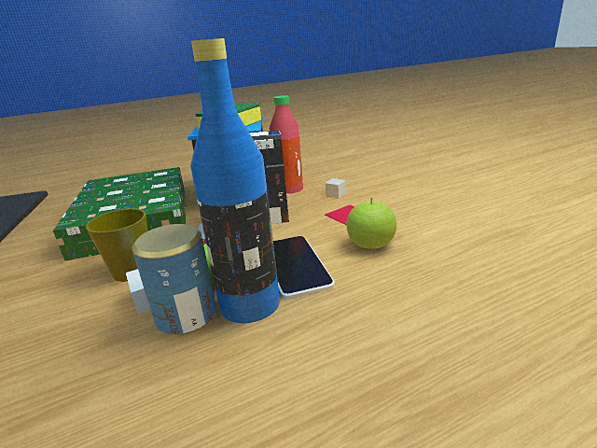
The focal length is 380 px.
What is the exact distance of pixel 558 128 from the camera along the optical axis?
1.136m

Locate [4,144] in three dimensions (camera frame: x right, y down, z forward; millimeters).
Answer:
(-1204, -326, 1565)

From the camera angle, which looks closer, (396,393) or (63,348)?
(396,393)

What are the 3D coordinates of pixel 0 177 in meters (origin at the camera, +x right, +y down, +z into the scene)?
(-0.862, -0.134, 1.106)

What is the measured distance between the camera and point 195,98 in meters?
2.488

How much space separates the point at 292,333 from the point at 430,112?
131.3 centimetres

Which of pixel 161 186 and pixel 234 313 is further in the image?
pixel 161 186

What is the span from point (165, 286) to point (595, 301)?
0.484 m

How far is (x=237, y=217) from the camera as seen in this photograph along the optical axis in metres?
0.391

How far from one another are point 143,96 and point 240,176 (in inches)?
103.44

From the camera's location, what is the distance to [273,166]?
64.3 centimetres

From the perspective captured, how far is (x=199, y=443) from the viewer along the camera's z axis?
1.041 ft

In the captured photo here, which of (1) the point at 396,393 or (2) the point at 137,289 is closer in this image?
(1) the point at 396,393

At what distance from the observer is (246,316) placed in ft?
1.462

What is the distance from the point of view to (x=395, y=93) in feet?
6.601

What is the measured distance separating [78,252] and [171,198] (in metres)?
0.171

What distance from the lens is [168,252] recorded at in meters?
0.393
